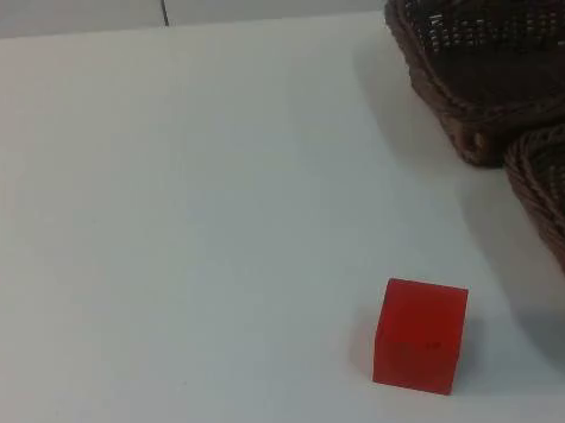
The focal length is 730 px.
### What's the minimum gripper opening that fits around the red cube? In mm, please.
49

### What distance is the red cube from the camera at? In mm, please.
424

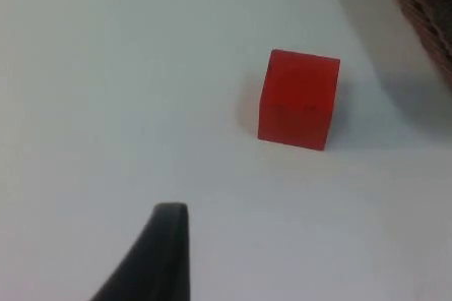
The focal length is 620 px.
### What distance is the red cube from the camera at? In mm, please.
420

